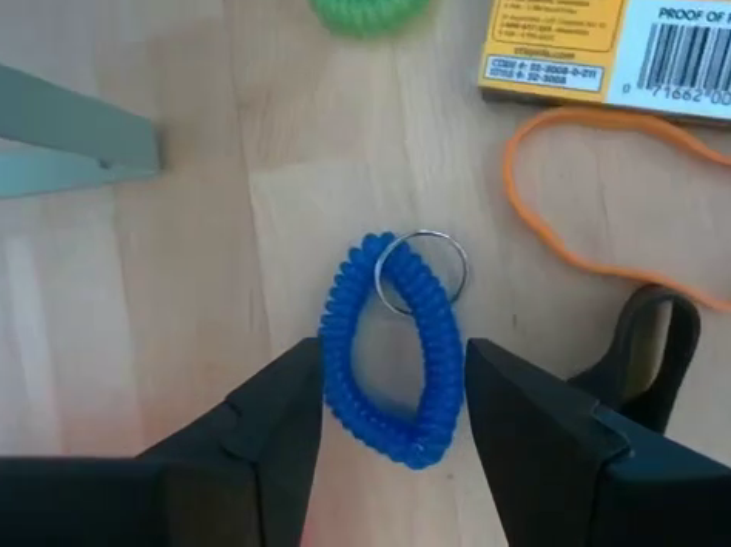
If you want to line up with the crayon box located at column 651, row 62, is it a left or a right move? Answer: Right
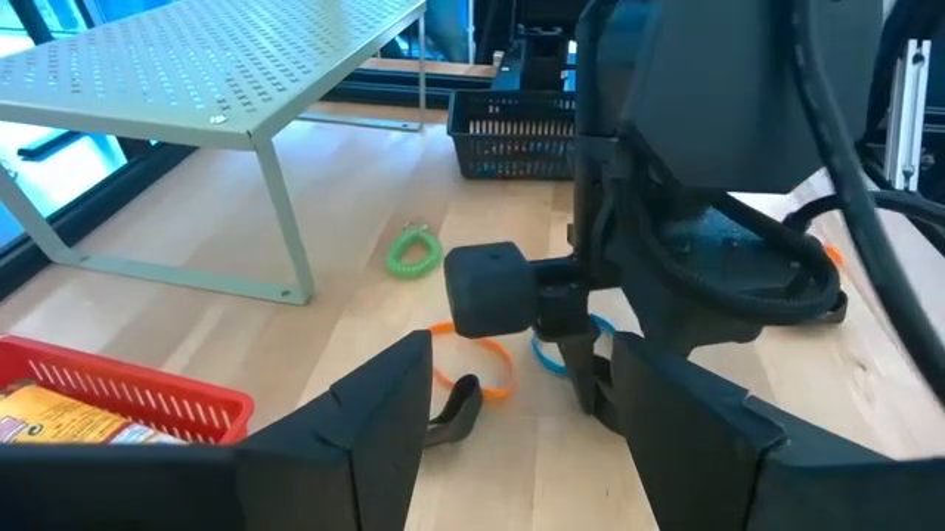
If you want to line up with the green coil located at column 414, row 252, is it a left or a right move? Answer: Left
